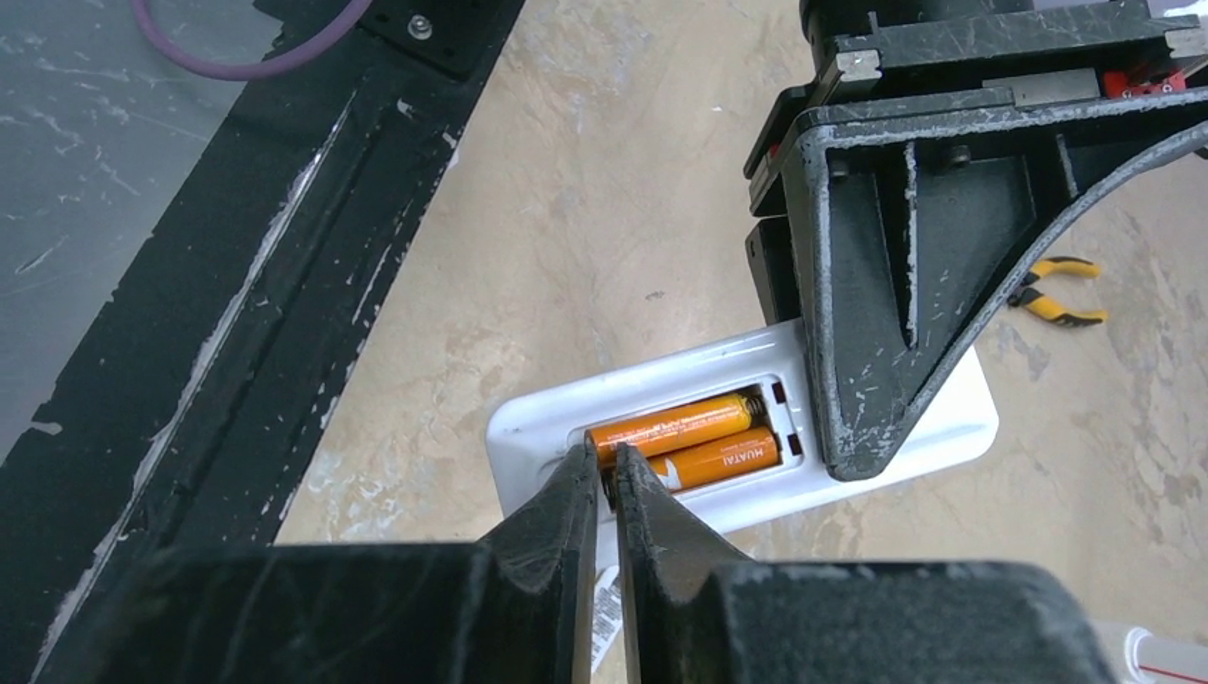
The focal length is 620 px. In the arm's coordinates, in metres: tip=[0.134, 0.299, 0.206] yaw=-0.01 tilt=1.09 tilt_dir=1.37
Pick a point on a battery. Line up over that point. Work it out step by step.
Battery: at (685, 426)
Where the gripper would land: (488, 482)
Offset right in the image: about 0.020 m
Offset up in the image: about 0.009 m
Image right, in the arm's axes = (cos(yaw), sin(yaw)) = (cos(-0.01), sin(-0.01)) = (1.000, -0.010)
Image up, in the arm's axes = (-sin(yaw), cos(yaw)) = (0.010, 1.000)
Move = offset right * image right + offset up * image up = 0.020 * (1.000, -0.010) + 0.009 * (0.010, 1.000) = (0.020, 0.009) m
Target = tip + move = (0.134, 0.299) + (0.020, 0.009) = (0.154, 0.308) m
Distance to move = sqrt(0.020^2 + 0.009^2) = 0.022 m
Lined up before the move (within 0.02 m)? 0.022 >= 0.02, so no
